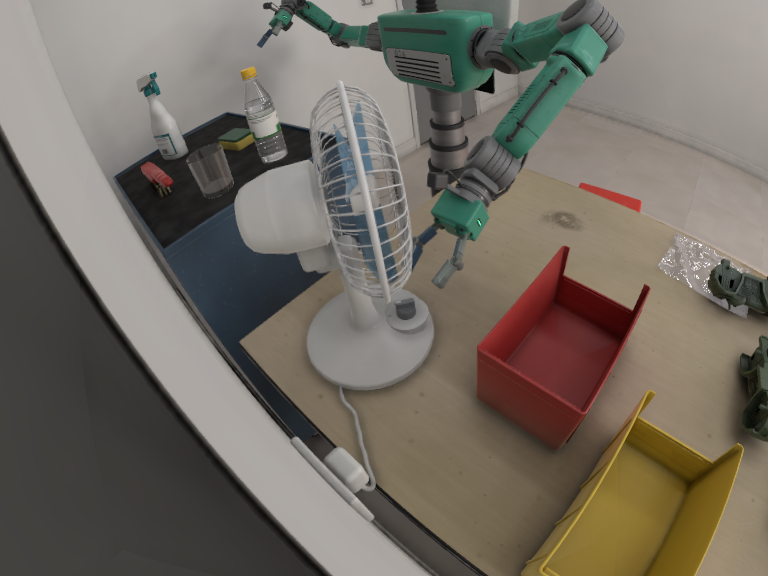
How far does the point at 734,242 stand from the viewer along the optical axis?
166.9 centimetres

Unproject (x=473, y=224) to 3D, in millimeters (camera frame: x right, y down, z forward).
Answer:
(136, -96, 571)

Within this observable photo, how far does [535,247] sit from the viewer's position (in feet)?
2.374

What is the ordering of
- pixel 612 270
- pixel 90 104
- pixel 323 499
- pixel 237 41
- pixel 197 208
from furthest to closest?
1. pixel 237 41
2. pixel 90 104
3. pixel 197 208
4. pixel 612 270
5. pixel 323 499

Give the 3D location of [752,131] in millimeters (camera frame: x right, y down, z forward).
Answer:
(2986, -1268, 1937)

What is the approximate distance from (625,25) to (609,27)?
9.809 ft

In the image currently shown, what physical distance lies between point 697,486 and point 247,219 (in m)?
0.643

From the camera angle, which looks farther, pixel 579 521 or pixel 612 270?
pixel 612 270

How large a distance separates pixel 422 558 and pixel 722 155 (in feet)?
11.883

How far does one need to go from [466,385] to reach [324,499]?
0.508 meters

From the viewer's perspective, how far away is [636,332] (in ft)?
1.796

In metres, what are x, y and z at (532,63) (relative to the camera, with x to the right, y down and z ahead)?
(0.359, -0.543, 0.782)

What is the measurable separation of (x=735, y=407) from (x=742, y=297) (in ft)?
0.725

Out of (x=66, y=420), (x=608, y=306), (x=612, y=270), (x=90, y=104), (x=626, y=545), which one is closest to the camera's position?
(x=66, y=420)

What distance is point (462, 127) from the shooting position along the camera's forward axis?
1224 millimetres

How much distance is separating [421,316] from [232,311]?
1.391 ft

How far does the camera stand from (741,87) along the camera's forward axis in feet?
5.955

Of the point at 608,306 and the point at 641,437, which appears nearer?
the point at 641,437

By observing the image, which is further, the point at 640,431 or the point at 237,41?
the point at 237,41

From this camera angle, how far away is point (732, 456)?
11.26 inches

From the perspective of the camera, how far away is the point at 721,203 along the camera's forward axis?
1930 millimetres

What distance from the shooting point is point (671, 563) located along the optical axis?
0.262m

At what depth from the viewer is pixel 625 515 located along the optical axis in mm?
360
